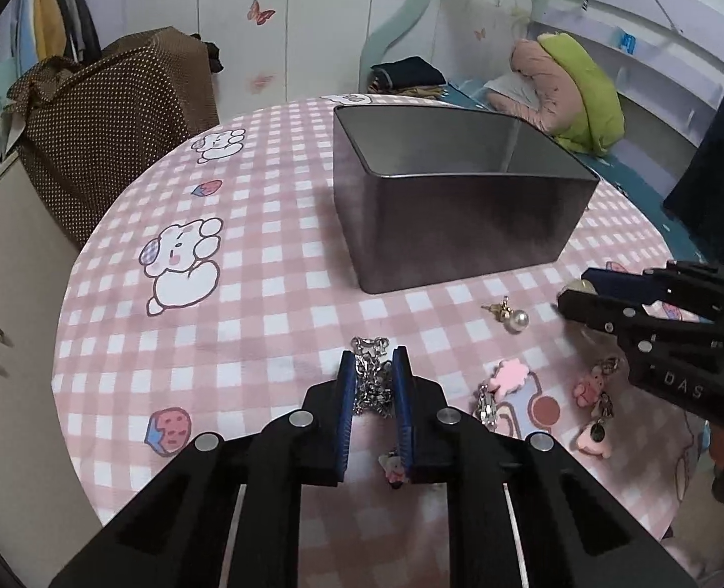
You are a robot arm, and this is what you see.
- estimated depth of the small pink charm at (393,468): 0.10 m
- estimated depth of the spot at (509,269): 0.17 m
- estimated depth of the spot at (290,395): 0.12 m
- estimated depth of the spot at (266,145): 0.27 m
